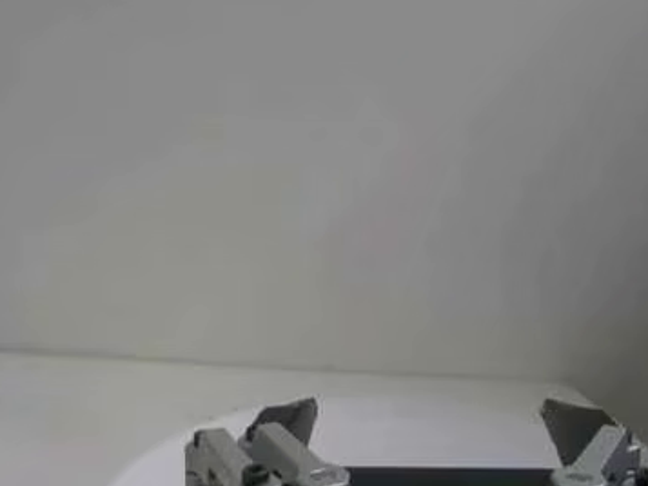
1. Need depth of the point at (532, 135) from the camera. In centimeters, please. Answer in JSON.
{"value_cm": 60.5}
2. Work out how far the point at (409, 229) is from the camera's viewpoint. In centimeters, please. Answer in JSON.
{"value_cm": 61.7}
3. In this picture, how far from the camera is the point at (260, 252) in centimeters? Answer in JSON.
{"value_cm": 62.2}
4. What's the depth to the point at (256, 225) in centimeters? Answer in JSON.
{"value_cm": 62.0}
